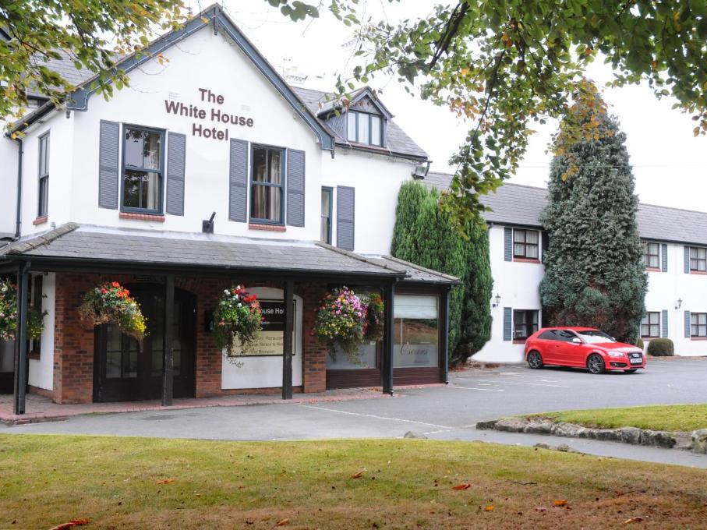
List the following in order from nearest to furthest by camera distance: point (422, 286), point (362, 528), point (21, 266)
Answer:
point (362, 528)
point (21, 266)
point (422, 286)

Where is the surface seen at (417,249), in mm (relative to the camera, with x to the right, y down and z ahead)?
(2085, -496, 25184)

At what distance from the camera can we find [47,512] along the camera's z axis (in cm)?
612

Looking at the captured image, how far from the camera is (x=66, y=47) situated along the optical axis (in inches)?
394

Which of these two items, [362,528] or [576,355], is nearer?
[362,528]

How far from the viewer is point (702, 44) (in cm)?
628

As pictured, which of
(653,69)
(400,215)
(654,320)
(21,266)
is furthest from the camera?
(654,320)

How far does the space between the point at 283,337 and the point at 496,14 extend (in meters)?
12.0

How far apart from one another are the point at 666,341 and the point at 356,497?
3200 cm

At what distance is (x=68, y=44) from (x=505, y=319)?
23.4 metres

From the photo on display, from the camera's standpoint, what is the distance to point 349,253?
19.2m

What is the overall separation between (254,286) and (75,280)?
4026mm

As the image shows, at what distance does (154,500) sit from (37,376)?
38.0ft

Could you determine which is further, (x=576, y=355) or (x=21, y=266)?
(x=576, y=355)

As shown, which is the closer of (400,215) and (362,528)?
(362,528)

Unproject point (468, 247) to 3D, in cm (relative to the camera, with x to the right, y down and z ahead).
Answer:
(388, -59, 2614)

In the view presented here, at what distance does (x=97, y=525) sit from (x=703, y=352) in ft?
124

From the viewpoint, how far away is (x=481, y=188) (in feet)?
31.4

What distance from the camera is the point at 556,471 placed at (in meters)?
7.51

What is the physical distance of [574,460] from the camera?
8301 millimetres

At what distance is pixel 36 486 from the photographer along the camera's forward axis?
23.3ft

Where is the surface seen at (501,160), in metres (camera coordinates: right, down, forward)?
(1.89, -1.33, 9.86)

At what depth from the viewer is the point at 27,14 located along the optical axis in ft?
30.8
